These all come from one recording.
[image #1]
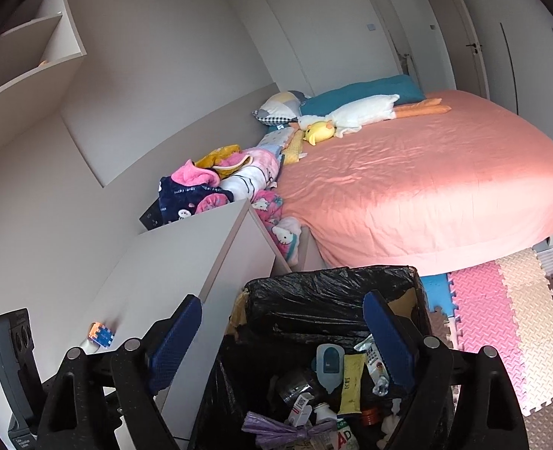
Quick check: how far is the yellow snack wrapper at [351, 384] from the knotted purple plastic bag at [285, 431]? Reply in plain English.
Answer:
The distance from the yellow snack wrapper at [351, 384] to the knotted purple plastic bag at [285, 431] is 15.4 centimetres.
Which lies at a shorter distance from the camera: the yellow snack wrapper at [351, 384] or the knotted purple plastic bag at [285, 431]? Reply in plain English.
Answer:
Of the knotted purple plastic bag at [285, 431] and the yellow snack wrapper at [351, 384], the one nearer the lens is the knotted purple plastic bag.
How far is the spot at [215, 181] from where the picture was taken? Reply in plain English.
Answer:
The z-distance from the camera to the spot at [215, 181] is 79.3 centimetres.
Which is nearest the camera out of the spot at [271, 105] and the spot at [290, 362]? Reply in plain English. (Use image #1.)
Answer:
Between the spot at [271, 105] and the spot at [290, 362], the one that comes first in depth is the spot at [290, 362].
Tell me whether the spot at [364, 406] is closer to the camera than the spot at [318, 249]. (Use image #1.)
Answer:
yes
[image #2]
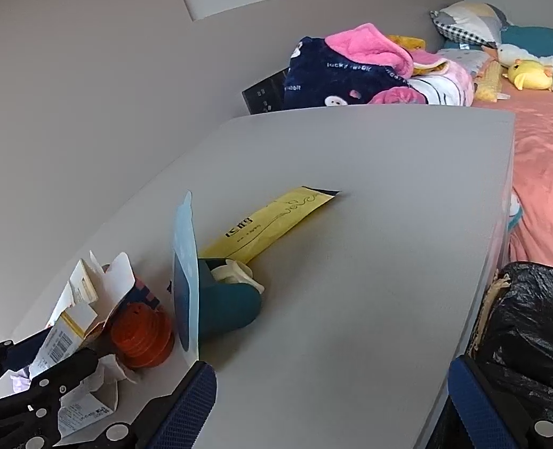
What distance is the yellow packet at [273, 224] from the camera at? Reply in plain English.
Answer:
Relative to the camera, the yellow packet at [273, 224] sits at a depth of 24.6 centimetres.
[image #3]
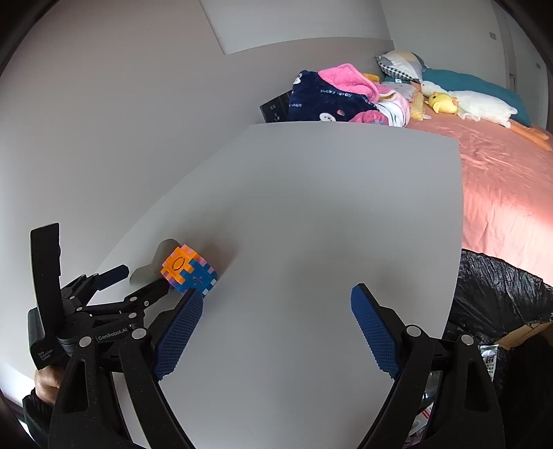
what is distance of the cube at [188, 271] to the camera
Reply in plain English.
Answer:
The distance from the camera to the cube at [188, 271] is 17.9 centimetres.
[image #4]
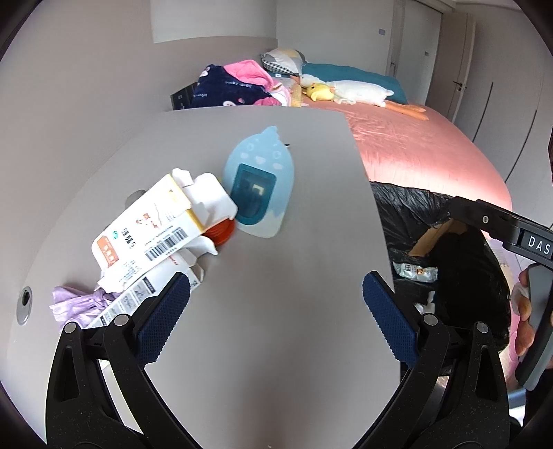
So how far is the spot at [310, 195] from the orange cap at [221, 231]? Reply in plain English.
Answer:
The 3D distance between the spot at [310, 195] and the orange cap at [221, 231] comes to 11.9 centimetres.
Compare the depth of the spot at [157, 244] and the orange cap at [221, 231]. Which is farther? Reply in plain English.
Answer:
In this photo, of the spot at [157, 244] and the orange cap at [221, 231], the more distant one is the orange cap at [221, 231].
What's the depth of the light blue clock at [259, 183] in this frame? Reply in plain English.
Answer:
The light blue clock at [259, 183] appears at a camera distance of 20.1 centimetres.
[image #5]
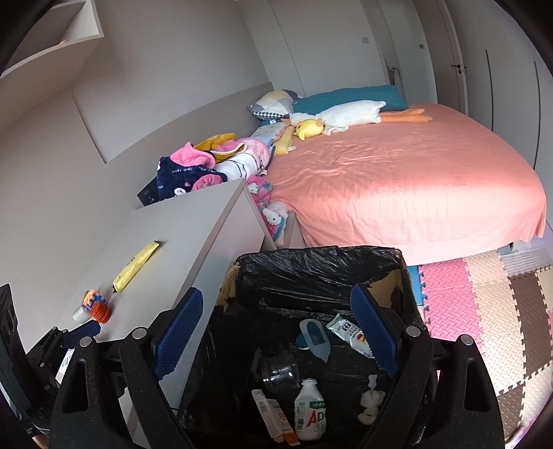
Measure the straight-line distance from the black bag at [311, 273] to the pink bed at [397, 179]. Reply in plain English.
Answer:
Between the black bag at [311, 273] and the pink bed at [397, 179], the distance is 65.4 centimetres.
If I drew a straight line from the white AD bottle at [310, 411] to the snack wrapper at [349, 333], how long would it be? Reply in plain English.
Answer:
The vector from the white AD bottle at [310, 411] to the snack wrapper at [349, 333] has a length of 18.8 centimetres.
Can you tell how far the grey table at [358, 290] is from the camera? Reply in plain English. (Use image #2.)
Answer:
From where the picture was taken, the grey table at [358, 290] is about 18.9 centimetres away.
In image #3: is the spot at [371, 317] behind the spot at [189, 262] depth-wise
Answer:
no
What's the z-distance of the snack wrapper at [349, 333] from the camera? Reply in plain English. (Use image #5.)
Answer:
The distance between the lens and the snack wrapper at [349, 333] is 40.2 centimetres.
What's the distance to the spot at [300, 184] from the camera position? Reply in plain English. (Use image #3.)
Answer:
The spot at [300, 184] sits 27.4 centimetres from the camera.
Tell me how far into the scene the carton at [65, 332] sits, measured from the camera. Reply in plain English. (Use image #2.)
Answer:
The estimated depth of the carton at [65, 332] from the camera is 16.1 centimetres.
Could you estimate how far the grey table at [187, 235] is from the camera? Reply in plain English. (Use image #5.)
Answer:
The depth of the grey table at [187, 235] is 39.1 centimetres.
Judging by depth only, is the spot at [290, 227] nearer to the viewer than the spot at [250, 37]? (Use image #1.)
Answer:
yes
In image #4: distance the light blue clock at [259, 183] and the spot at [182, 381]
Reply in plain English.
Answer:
distance from the light blue clock at [259, 183] to the spot at [182, 381] is roughly 18.8 centimetres
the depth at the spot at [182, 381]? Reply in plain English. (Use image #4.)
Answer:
The estimated depth of the spot at [182, 381] from the camera is 11.7 centimetres.
